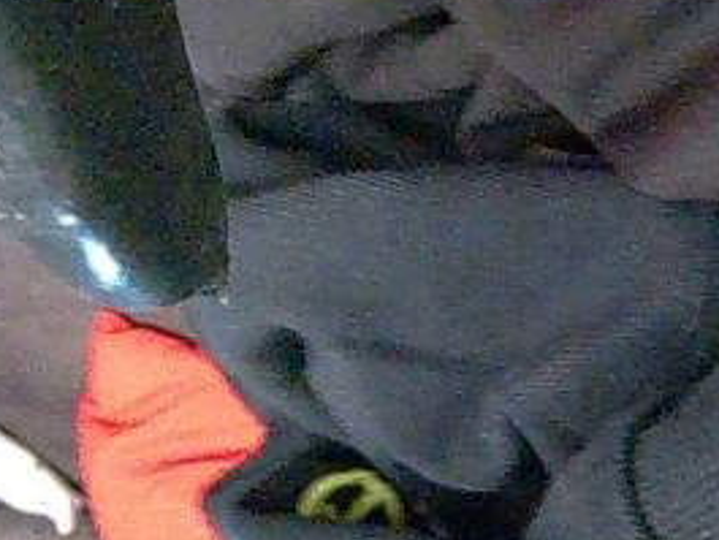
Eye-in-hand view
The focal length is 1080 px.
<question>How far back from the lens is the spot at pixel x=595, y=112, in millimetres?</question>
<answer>126 mm</answer>
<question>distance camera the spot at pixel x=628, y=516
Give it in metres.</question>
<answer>0.119 m</answer>
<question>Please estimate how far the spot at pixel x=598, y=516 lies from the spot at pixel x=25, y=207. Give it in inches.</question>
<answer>2.9 in</answer>
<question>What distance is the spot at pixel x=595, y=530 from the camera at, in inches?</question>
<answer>4.9 in</answer>
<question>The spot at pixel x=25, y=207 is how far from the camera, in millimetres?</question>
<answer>81 mm</answer>
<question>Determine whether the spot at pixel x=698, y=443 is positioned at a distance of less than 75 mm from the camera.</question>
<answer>no</answer>
